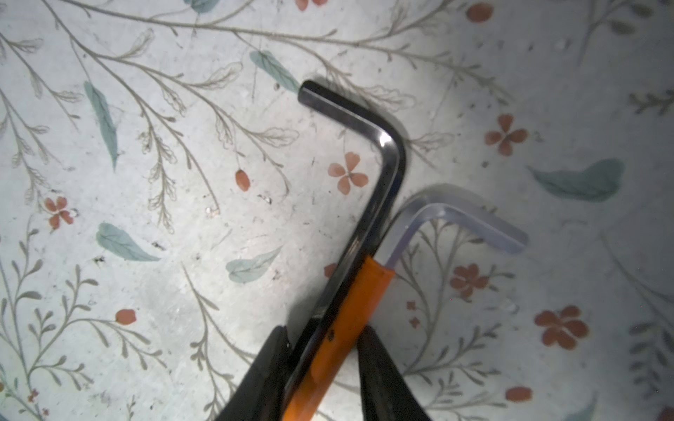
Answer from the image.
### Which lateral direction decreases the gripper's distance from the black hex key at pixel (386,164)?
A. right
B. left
A.

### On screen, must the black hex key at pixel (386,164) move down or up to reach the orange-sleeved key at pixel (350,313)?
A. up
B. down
B.

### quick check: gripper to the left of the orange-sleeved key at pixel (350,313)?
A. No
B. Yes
B.

